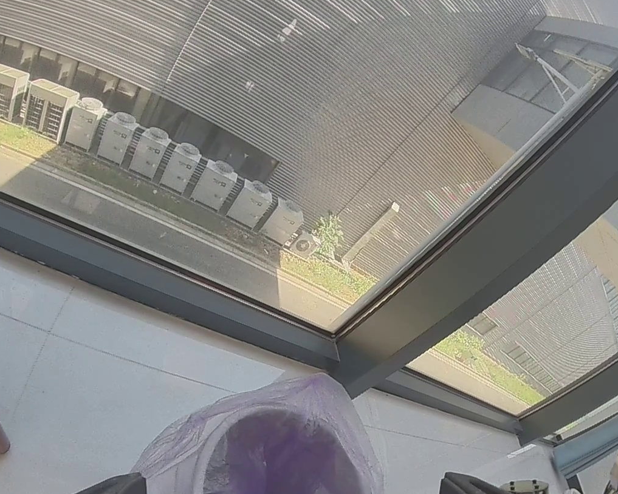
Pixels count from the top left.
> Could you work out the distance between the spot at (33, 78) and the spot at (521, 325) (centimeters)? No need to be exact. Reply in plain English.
Roughly 137 centimetres.
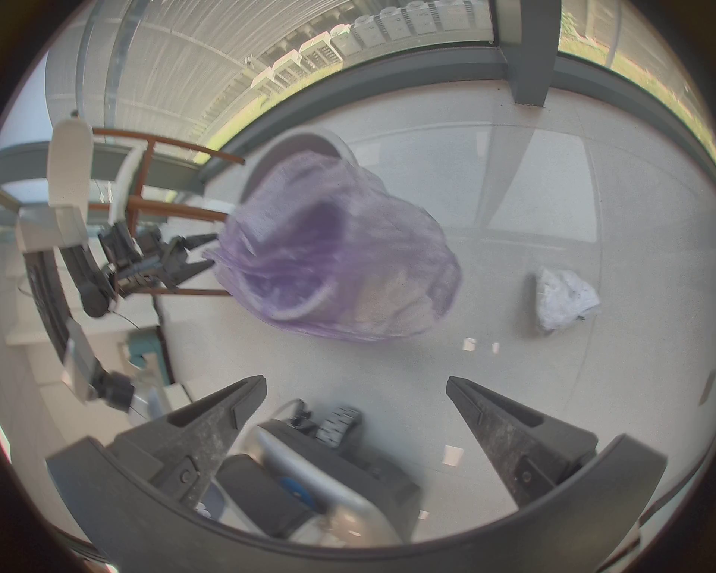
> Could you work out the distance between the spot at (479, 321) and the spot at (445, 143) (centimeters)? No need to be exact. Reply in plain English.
Roughly 34 centimetres.
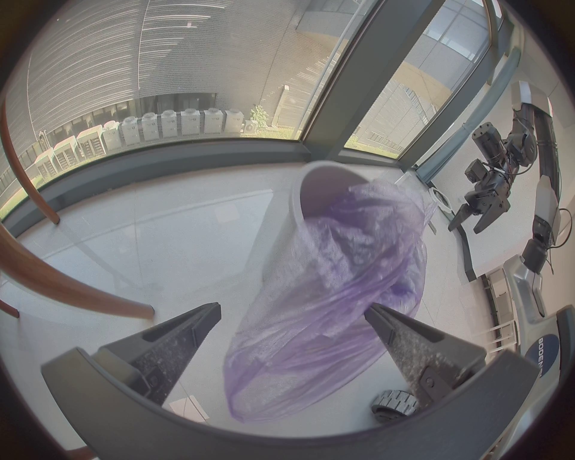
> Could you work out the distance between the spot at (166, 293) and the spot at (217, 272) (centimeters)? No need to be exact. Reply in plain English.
Roughly 11 centimetres.
